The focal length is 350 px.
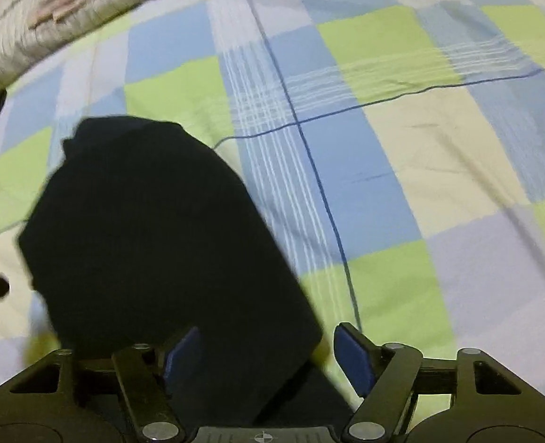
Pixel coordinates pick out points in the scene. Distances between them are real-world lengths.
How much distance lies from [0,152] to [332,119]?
1.842 feet

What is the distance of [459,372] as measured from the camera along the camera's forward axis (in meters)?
0.073

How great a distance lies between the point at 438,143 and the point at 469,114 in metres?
0.060

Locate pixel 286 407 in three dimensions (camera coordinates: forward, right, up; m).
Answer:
(0.211, 0.010, -0.125)

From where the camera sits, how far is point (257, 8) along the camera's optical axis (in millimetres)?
459

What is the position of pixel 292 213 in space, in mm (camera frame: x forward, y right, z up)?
(299, 17, 6)

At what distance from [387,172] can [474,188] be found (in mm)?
81

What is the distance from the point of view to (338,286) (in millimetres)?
263

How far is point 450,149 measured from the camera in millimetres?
293

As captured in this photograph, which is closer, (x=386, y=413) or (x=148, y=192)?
(x=386, y=413)

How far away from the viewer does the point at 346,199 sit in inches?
11.55

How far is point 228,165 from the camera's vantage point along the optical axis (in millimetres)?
334

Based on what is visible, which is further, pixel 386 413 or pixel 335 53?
pixel 335 53

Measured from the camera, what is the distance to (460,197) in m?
0.271

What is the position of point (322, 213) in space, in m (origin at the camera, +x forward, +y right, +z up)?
(0.293, 0.042, 0.007)

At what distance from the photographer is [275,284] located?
249 millimetres

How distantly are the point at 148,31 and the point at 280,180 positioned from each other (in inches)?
15.90

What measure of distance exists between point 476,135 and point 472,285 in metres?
0.153

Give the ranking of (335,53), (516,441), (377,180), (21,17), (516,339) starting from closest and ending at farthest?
(516,441) < (516,339) < (377,180) < (335,53) < (21,17)

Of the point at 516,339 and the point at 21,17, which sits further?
the point at 21,17

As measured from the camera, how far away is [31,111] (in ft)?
1.627

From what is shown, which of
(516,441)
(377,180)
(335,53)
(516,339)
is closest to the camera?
(516,441)

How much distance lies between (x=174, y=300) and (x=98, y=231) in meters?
0.111
